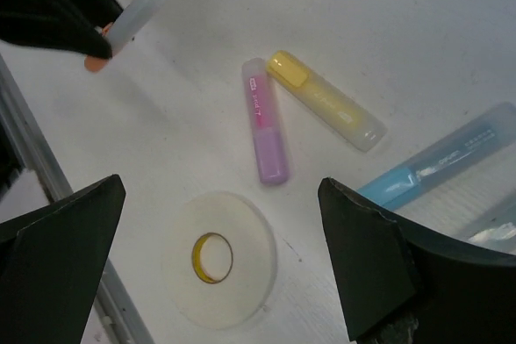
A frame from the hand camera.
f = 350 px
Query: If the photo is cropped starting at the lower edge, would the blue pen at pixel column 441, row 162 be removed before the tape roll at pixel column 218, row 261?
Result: no
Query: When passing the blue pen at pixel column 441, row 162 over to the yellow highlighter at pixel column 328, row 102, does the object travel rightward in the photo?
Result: no
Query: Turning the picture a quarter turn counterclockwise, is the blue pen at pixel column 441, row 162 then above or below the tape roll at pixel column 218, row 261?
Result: above
